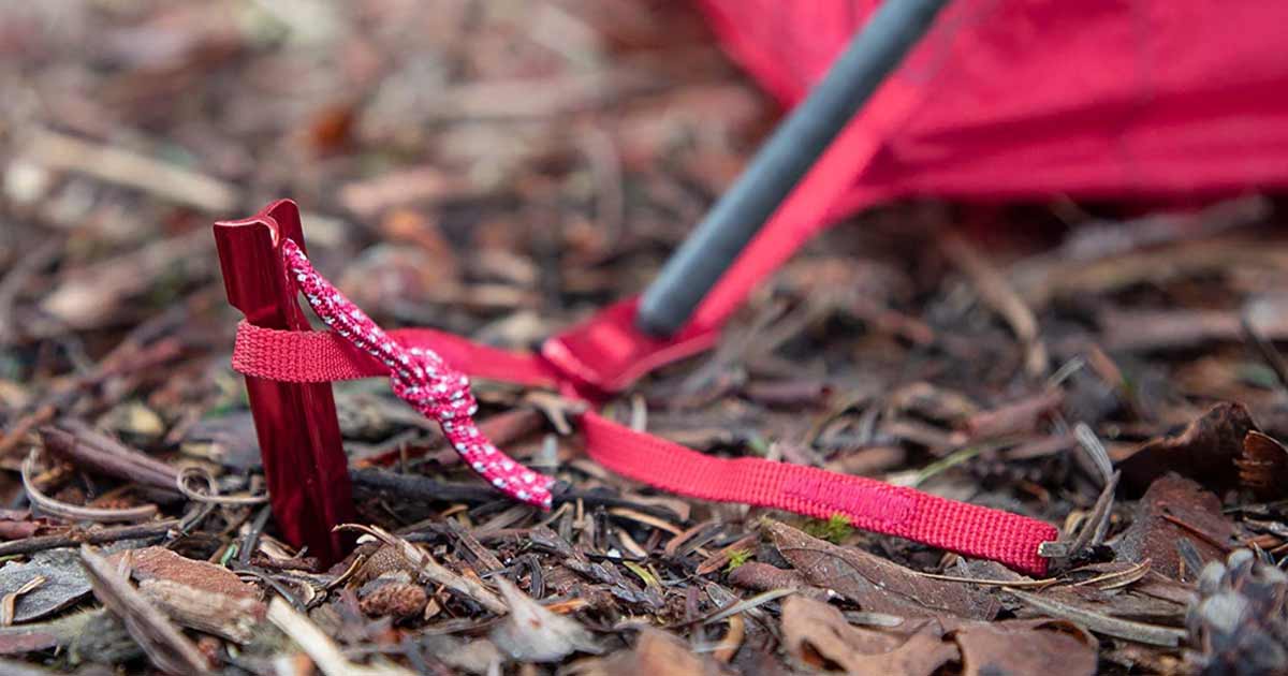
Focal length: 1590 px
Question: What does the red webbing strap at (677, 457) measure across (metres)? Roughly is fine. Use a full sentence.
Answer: The span of the red webbing strap at (677, 457) from edge to edge is 0.01m.

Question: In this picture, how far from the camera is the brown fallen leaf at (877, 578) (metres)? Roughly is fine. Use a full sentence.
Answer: The brown fallen leaf at (877, 578) lies at roughly 0.30m from the camera.

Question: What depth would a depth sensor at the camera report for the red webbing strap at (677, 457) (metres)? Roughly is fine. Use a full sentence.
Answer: The range from the camera to the red webbing strap at (677, 457) is 0.33m.

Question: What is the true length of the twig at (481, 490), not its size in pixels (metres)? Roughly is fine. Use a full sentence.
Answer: A ruler laid along the twig at (481, 490) would read about 0.07m.

